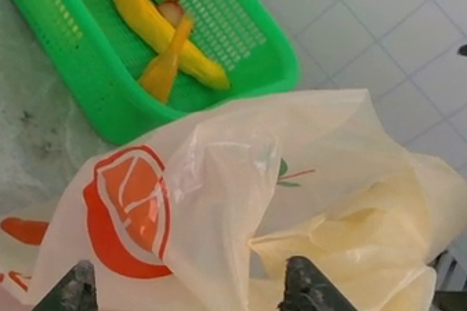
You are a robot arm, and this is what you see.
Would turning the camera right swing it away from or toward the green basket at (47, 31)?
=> Away from
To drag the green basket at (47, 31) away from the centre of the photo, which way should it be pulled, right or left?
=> Left
